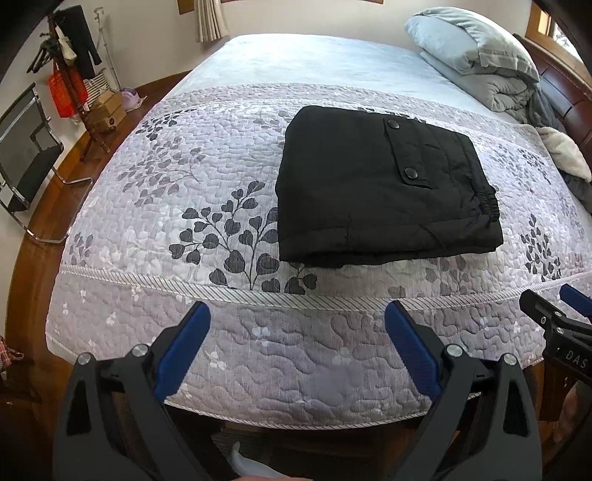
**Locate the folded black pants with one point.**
(374, 189)

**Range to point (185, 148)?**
Depth: 38.3 cm.

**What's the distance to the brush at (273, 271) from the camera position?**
This photo doesn't show any brush.

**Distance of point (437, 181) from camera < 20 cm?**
No.

